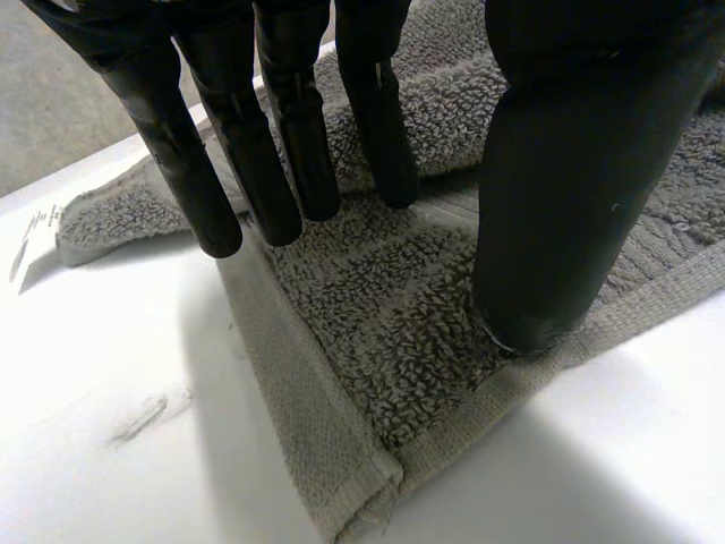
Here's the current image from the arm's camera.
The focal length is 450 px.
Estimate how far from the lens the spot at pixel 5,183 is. 56.1 cm
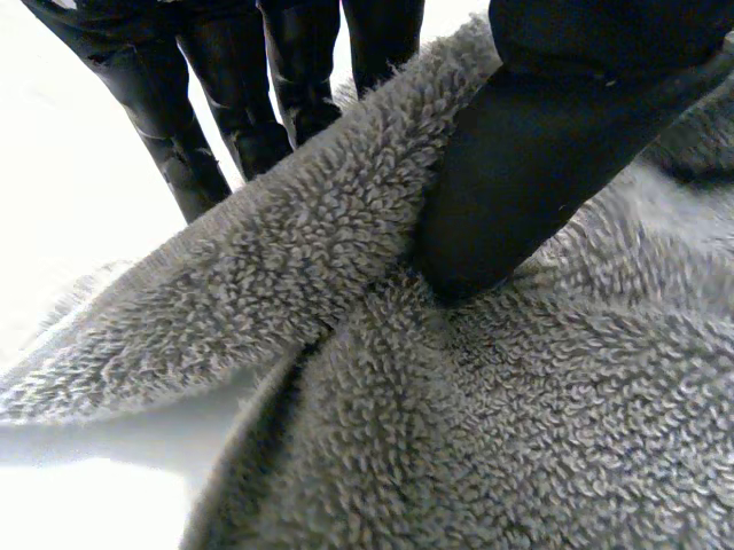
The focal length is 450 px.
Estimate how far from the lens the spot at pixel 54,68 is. 47.3 cm
